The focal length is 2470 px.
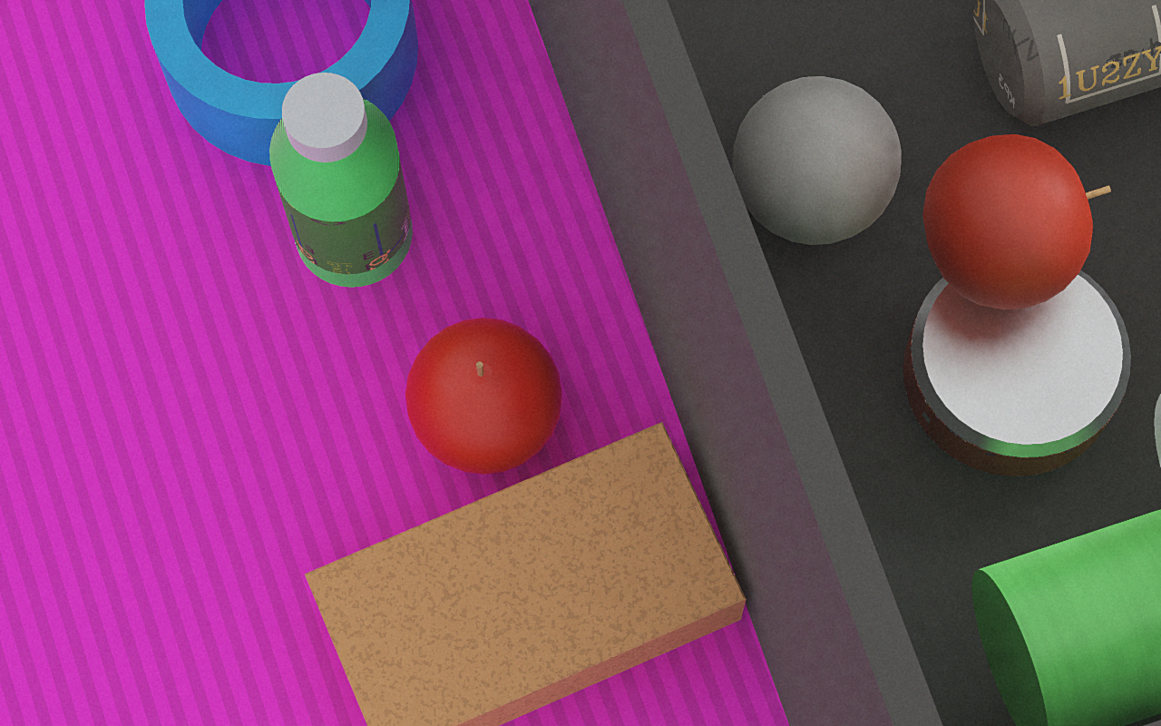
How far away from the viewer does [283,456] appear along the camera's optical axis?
981 mm

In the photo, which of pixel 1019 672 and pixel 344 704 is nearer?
pixel 1019 672

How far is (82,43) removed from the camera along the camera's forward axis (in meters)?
1.039

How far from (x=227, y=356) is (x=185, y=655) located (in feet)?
0.403

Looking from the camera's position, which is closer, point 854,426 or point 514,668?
point 514,668

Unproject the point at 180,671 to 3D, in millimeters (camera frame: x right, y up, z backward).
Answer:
(-155, -119, -953)

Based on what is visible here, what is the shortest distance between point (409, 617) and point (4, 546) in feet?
0.560

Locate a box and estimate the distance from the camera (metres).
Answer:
(530, 591), 0.925 metres

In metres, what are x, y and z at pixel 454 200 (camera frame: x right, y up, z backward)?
(-0.052, 0.067, -1.015)

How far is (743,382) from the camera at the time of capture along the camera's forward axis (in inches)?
31.45

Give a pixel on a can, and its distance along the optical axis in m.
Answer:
[1017,377], 0.949 m

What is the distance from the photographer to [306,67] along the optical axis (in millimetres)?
1035

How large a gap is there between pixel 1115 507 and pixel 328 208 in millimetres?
328

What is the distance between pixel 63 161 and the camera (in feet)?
3.353

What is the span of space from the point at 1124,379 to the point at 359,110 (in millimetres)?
311

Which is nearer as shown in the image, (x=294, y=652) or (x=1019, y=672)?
(x=1019, y=672)

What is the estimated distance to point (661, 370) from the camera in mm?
991

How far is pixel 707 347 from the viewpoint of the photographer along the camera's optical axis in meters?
0.850

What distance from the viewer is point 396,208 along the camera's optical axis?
3.147 ft
